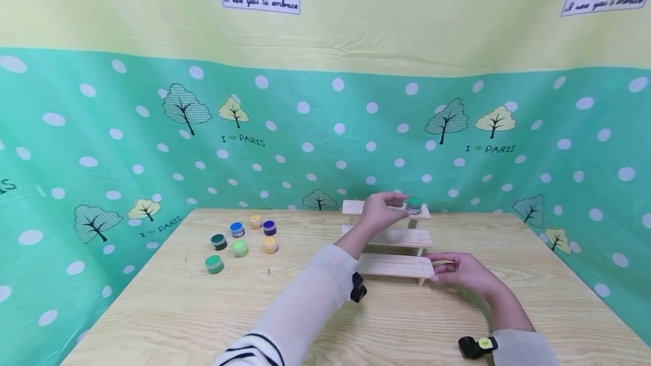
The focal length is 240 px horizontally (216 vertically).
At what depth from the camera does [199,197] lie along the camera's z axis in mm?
725

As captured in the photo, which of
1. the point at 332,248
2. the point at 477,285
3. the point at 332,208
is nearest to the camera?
the point at 332,248

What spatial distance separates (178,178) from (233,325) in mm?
454

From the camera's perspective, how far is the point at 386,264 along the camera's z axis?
509 mm

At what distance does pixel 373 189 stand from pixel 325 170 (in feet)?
0.464

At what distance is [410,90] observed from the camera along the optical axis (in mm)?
505

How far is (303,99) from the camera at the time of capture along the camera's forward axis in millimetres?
498

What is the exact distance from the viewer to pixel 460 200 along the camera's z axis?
0.679 meters

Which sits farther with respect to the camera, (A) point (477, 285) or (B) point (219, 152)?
(B) point (219, 152)

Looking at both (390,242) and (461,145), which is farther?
(461,145)

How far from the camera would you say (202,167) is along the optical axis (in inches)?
25.40

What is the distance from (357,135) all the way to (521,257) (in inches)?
20.65

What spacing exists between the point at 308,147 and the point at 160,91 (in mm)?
340

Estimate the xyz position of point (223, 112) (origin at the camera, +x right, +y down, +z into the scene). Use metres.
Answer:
(-0.249, -0.183, 0.557)

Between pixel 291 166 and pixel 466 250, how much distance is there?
0.500 m

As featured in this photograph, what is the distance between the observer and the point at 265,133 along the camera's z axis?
562mm

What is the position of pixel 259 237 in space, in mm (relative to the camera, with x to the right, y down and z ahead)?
(-188, 163, 643)

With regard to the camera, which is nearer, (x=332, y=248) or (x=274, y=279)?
(x=332, y=248)

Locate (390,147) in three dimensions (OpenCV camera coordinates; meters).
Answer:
(0.153, -0.100, 0.595)

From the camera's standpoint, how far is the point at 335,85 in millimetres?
497

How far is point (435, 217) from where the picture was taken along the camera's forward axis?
718 mm

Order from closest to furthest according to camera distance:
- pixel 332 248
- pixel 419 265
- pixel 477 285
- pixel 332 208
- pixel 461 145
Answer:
1. pixel 332 248
2. pixel 477 285
3. pixel 419 265
4. pixel 461 145
5. pixel 332 208

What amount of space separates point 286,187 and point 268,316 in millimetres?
425
